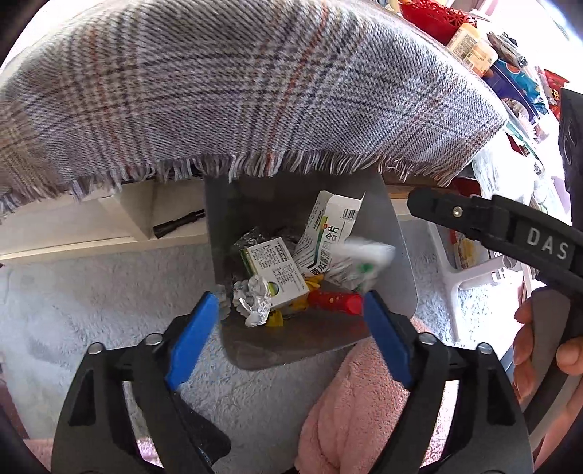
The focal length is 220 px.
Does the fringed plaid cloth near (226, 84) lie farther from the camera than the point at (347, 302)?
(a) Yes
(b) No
b
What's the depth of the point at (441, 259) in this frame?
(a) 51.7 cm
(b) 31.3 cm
a
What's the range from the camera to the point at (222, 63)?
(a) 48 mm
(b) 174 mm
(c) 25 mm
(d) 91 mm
d
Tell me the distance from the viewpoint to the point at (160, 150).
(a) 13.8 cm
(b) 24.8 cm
a
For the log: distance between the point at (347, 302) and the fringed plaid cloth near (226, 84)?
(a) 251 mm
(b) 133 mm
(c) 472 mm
a
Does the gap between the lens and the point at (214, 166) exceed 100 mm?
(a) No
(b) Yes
b
